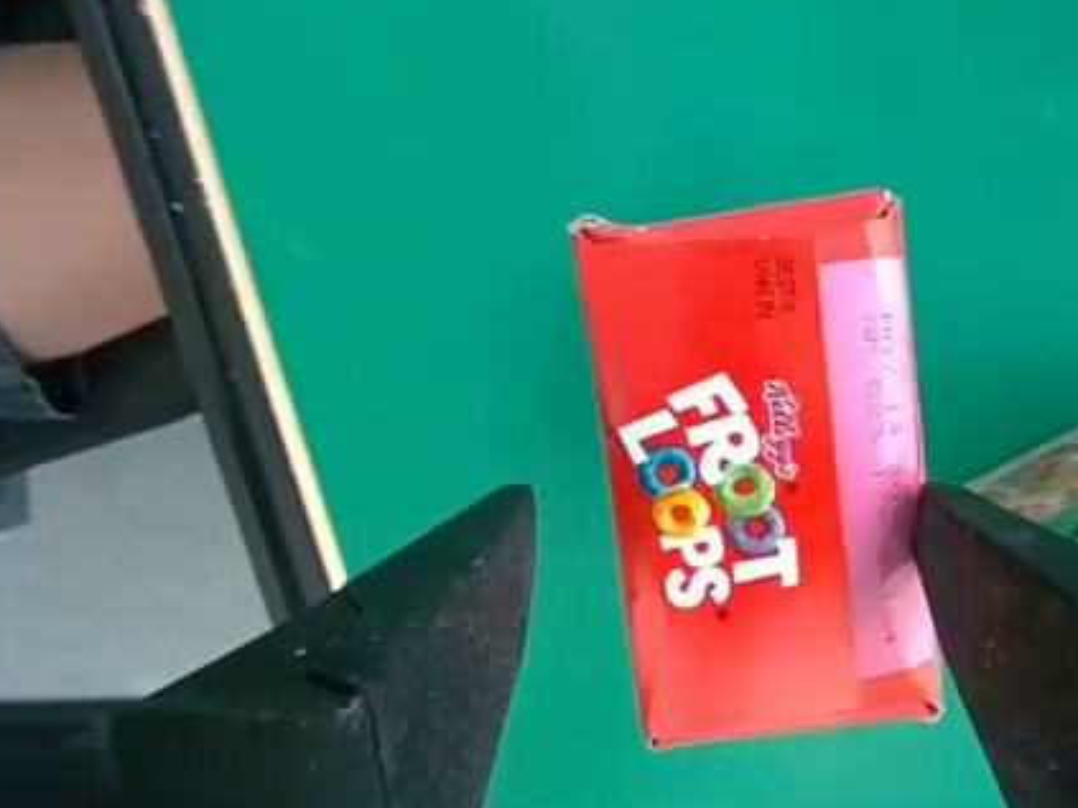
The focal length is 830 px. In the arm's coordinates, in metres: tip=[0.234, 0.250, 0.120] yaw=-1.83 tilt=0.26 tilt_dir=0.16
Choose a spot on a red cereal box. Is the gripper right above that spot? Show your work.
Red cereal box: at (750, 302)
Going straight down, the gripper lands at: (745, 529)
Offset right in the picture ≈ 0.001 m
Offset up in the picture ≈ 0.029 m
Picture right, in the arm's axes = (cos(yaw), sin(yaw)) = (cos(-1.83), sin(-1.83)) = (-0.256, -0.967)
Picture up, in the arm's axes = (-sin(yaw), cos(yaw)) = (0.967, -0.256)
Move = offset right * picture right + offset up * picture up = 0.001 * (-0.256, -0.967) + 0.029 * (0.967, -0.256) = (0.028, -0.008) m
Target = tip + move = (0.234, 0.250) + (0.028, -0.008) = (0.262, 0.242) m
Length of the move = sqrt(0.028^2 + (-0.008)^2) = 0.029 m
Lined up (within 0.02 m)? 0.029 >= 0.02, so no
